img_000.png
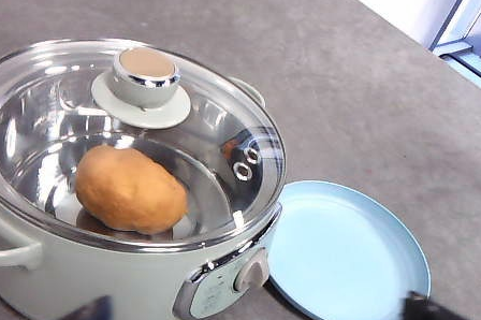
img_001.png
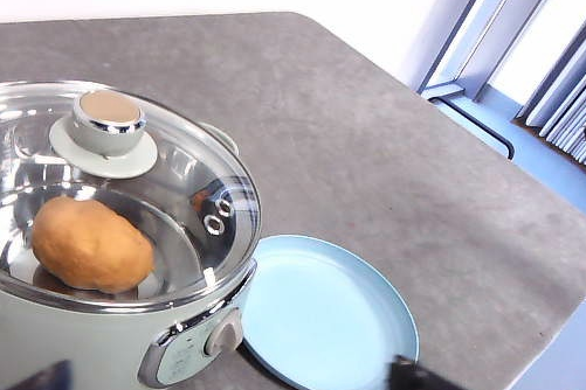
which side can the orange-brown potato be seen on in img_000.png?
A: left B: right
A: left

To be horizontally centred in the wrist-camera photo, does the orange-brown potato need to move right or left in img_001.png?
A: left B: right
B: right

